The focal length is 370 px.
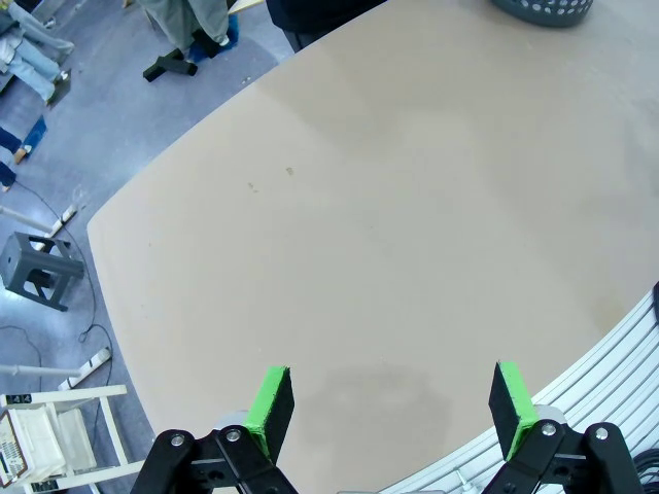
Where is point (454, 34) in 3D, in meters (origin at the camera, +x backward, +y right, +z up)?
(-0.470, 0.188, 0.326)

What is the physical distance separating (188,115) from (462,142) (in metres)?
1.678

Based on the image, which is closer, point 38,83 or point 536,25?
point 536,25

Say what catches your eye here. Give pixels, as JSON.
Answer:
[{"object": "basket", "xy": [546, 9]}]

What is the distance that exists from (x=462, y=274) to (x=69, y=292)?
205.4 centimetres

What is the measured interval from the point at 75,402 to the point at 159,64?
1.864 m

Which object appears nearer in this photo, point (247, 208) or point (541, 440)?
point (541, 440)

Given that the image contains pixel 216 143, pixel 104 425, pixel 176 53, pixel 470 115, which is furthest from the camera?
pixel 176 53

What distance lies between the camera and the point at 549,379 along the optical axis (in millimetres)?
345

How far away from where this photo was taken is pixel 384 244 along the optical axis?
43.1 cm

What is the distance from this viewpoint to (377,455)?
37.7cm

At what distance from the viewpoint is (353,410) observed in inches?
15.64

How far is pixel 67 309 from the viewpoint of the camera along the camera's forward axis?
5.508 ft

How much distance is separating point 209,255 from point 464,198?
34.0 cm

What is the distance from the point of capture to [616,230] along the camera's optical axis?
0.354 metres

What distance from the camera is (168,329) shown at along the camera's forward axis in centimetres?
48.7

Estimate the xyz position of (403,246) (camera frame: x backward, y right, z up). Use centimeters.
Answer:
(-42.5, 8.6, 0.6)

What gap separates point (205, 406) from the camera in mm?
446
